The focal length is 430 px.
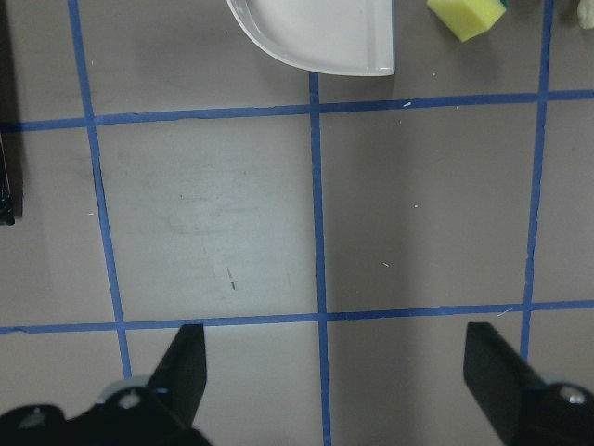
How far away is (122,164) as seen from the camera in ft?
1.532

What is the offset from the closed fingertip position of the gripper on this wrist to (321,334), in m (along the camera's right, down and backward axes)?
(0.009, 0.093, -0.352)

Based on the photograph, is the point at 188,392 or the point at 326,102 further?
the point at 326,102

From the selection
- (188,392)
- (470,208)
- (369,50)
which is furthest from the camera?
(470,208)

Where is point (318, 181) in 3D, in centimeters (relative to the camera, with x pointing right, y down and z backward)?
(1.5, -4.3, -47.2)

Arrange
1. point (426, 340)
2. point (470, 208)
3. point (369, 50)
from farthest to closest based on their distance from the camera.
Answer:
point (426, 340) > point (470, 208) > point (369, 50)

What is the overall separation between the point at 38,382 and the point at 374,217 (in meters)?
0.450

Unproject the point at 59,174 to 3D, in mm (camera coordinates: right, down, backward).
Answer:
(-265, -51, -469)

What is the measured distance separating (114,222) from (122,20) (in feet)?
0.687

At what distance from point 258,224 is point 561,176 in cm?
33.4

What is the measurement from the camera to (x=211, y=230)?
0.483 meters

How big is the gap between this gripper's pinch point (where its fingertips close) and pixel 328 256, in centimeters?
33.1

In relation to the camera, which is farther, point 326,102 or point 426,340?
point 426,340

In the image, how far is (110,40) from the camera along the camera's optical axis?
439 mm

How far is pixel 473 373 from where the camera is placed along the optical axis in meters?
0.136

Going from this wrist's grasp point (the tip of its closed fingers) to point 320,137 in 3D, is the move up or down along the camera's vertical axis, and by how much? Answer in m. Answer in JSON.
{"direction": "up", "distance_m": 0.127}

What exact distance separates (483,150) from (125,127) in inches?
14.98

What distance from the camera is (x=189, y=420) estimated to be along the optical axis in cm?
8.0

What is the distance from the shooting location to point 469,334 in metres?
0.139

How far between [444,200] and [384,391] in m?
0.242

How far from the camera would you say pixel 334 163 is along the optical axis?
0.467 meters

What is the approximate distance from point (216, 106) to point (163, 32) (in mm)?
88

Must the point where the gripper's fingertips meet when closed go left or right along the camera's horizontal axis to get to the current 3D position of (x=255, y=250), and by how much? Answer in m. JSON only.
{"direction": "left", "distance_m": 0.066}

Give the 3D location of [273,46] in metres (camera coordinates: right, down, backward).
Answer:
(-0.031, -0.176, -0.437)

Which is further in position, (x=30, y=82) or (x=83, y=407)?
(x=83, y=407)

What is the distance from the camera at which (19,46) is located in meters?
0.440

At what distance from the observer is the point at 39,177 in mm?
470
